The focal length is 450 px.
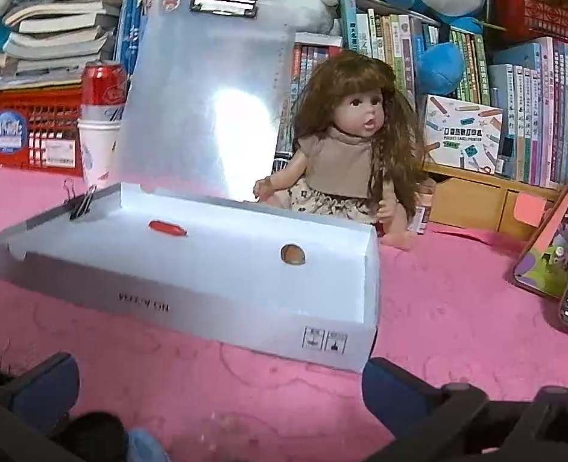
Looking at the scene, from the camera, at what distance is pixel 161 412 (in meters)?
0.218

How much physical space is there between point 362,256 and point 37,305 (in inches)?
12.67

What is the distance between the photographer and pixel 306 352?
0.278 m

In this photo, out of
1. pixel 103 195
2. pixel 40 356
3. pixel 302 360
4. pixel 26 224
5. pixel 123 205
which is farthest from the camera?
pixel 123 205

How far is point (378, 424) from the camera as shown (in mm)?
235

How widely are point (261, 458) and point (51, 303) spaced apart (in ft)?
0.647

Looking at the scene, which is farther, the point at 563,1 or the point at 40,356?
the point at 563,1

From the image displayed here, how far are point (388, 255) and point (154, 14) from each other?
484 mm

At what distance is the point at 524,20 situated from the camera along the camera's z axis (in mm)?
583

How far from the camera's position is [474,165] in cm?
61.6

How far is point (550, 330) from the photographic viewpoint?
1.214ft

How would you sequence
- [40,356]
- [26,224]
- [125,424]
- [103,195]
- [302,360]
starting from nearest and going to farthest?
1. [125,424]
2. [40,356]
3. [302,360]
4. [26,224]
5. [103,195]

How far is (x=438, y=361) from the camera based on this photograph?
1.000 ft

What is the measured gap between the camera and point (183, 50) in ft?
2.021

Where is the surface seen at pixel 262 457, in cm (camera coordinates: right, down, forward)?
(-0.8, 11.1, 20.2)

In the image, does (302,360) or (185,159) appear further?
(185,159)

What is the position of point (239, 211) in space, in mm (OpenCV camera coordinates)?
(-49, -22, 499)

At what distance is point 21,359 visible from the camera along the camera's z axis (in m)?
0.232

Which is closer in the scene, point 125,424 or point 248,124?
point 125,424

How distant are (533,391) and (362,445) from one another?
153 mm

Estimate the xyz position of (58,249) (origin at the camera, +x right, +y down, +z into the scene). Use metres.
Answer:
(-0.209, 0.016, 0.381)

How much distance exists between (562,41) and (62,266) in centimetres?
74.6

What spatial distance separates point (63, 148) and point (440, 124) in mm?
590
